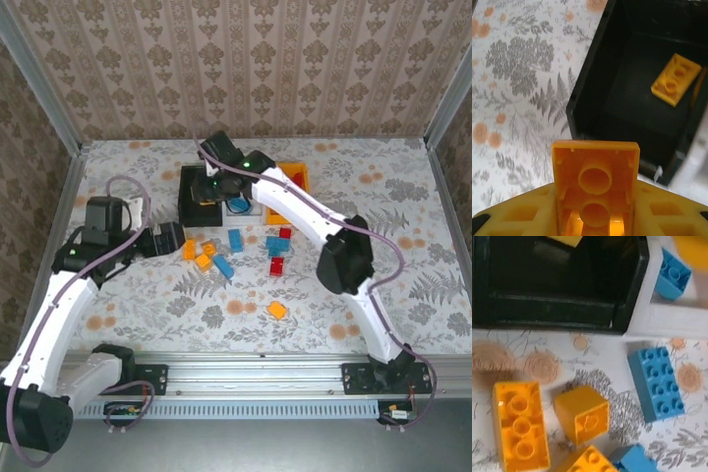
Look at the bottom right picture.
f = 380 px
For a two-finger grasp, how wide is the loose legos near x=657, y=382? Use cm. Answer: 3.7 cm
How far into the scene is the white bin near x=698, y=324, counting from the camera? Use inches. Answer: 13.4 in
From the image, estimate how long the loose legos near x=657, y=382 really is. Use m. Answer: 0.062 m
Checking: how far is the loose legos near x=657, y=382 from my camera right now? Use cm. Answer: 32.9 cm
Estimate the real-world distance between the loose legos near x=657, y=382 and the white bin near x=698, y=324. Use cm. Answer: 6.7 cm
